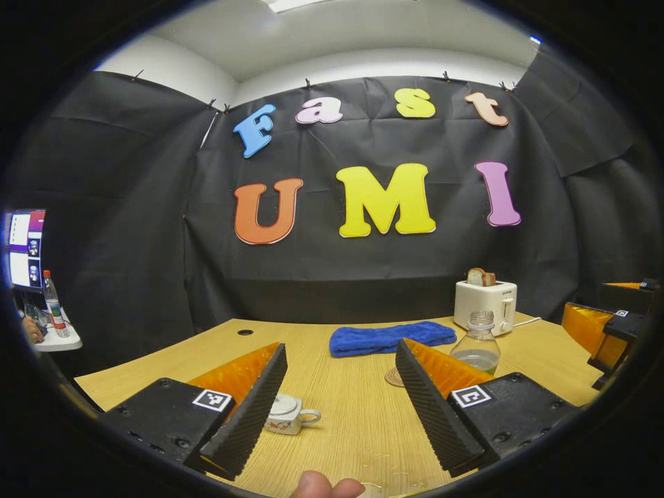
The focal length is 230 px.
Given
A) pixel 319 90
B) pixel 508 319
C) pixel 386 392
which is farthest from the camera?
pixel 319 90

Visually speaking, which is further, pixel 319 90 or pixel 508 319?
pixel 319 90

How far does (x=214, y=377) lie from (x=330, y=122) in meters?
1.014

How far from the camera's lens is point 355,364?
41.4 centimetres

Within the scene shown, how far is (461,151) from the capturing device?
2.178 ft

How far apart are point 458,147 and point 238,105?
1206 mm

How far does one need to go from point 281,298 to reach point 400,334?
0.432m

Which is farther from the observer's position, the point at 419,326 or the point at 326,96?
the point at 326,96

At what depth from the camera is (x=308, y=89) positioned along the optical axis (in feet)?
2.886

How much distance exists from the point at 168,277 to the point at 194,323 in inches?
10.27

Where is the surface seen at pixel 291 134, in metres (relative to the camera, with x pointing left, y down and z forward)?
(0.183, -0.581, 0.854)

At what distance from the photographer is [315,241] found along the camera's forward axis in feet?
2.468

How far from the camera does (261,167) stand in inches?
33.86

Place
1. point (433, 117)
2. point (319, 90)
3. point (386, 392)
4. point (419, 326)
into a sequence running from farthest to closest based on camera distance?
point (319, 90)
point (433, 117)
point (419, 326)
point (386, 392)

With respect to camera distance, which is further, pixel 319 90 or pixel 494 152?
pixel 319 90

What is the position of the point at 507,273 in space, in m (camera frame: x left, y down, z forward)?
(-0.616, 0.096, 0.593)

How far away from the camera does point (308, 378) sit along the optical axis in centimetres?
35.7

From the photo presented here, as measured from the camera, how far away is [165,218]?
0.751 meters

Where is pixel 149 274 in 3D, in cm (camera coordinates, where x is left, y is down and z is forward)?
(73.4, 11.1, 65.7)

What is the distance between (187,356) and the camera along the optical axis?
38.8 cm

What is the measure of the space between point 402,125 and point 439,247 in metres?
0.579

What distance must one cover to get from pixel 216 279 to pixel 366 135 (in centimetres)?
90.4

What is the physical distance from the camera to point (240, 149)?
90.3cm
